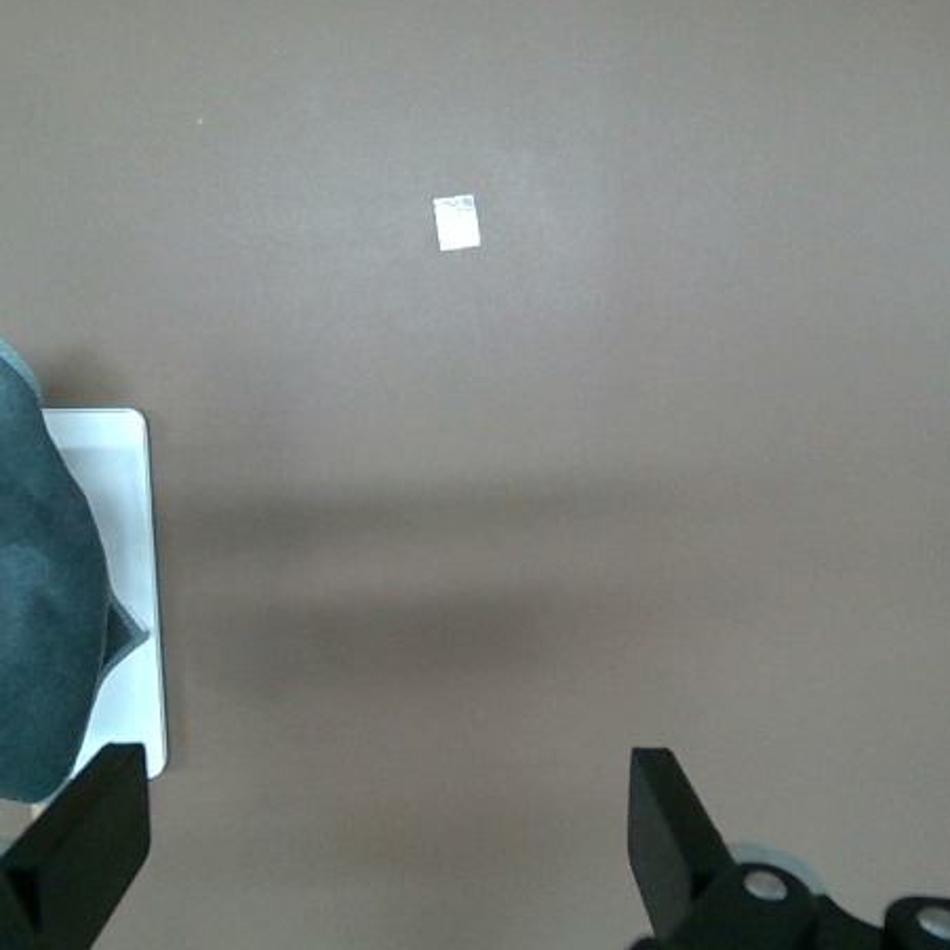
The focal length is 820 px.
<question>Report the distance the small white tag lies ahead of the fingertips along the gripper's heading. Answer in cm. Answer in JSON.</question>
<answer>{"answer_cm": 33.9}</answer>
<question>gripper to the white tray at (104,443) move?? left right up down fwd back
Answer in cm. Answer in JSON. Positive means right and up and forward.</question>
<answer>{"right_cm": -19.8, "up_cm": 3.9, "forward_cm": 33.8}</answer>
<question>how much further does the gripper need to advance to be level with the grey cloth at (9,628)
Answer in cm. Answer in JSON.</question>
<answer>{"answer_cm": 19.7}</answer>
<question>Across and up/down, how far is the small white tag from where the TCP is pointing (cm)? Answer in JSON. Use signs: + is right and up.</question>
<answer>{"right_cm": 1.5, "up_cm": 17.6}</answer>
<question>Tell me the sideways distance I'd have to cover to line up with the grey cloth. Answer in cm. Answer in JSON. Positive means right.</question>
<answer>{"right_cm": -18.5}</answer>
